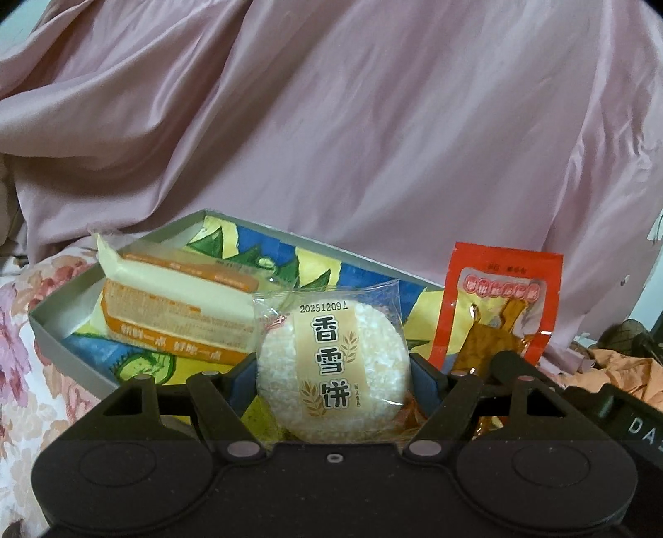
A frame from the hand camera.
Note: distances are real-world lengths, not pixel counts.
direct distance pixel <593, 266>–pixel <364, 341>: 52.9 cm.
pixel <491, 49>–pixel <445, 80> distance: 8.4 cm.
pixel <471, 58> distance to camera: 27.9 cm.
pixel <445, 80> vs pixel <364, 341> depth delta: 19.1 cm.
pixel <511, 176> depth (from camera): 37.0 cm.
